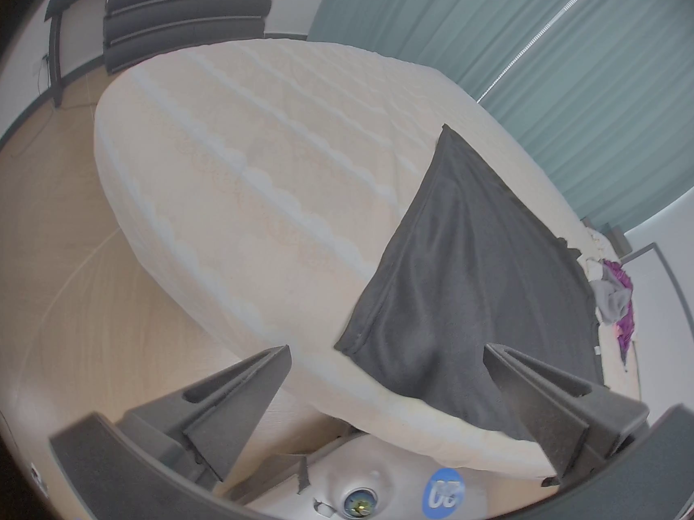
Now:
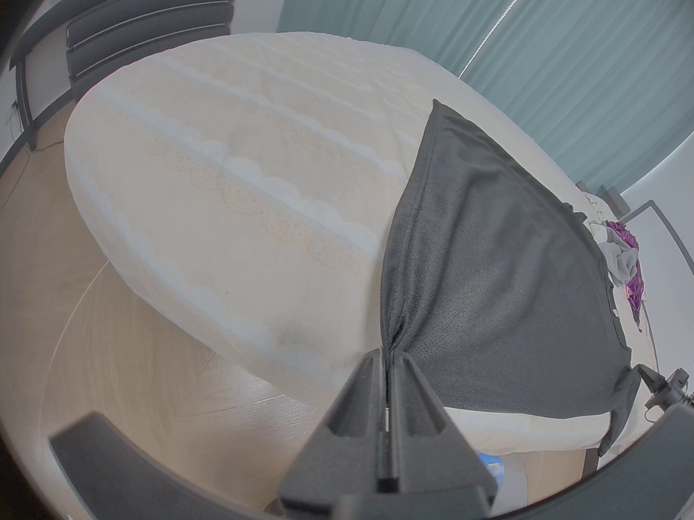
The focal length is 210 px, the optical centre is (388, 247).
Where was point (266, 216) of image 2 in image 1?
[271, 221]
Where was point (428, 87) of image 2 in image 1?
[441, 111]
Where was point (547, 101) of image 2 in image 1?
[562, 134]
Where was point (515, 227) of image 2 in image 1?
[496, 257]
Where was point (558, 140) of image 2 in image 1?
[568, 173]
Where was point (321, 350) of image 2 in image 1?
[297, 335]
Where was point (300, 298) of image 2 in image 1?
[288, 291]
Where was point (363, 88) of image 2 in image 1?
[376, 110]
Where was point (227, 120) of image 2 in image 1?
[249, 131]
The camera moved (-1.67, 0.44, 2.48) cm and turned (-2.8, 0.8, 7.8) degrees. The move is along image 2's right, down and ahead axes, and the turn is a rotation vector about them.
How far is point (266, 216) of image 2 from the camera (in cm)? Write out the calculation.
Same point in image 1: (271, 221)
Lens distortion: too large to triangulate
Depth by eye: about 10.7 cm
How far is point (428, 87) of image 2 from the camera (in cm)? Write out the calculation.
Same point in image 1: (441, 111)
Lens distortion: too large to triangulate
Depth by eye: about 42.1 cm
